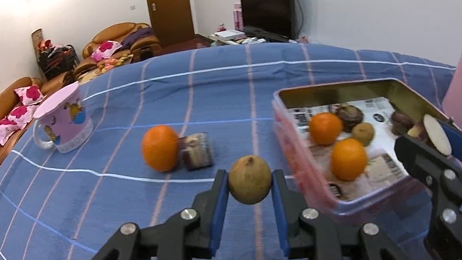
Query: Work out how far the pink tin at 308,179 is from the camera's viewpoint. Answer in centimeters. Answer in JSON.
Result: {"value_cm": 14.4}
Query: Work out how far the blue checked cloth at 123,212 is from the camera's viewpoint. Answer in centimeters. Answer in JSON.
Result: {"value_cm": 15.2}
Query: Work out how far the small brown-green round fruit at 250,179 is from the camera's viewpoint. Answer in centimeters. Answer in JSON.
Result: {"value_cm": 10.5}
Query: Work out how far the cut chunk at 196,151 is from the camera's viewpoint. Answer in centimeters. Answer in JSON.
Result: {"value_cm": 18.3}
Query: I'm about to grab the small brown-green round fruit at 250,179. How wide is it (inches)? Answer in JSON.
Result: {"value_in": 1.0}
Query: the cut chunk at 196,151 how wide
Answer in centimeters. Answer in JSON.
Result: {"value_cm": 3.2}
